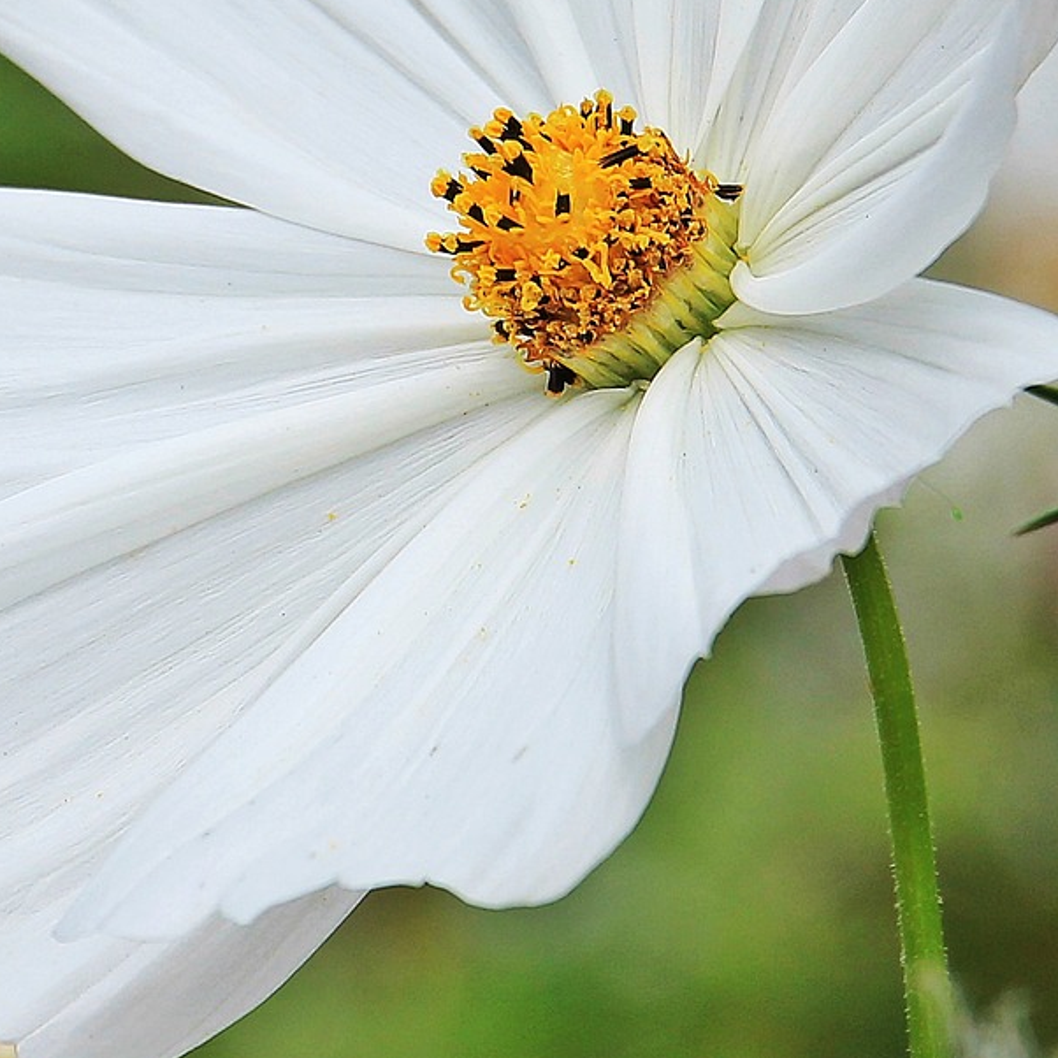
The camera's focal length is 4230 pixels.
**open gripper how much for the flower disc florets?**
12 mm.

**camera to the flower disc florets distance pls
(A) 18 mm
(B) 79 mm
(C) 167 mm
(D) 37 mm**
(C)

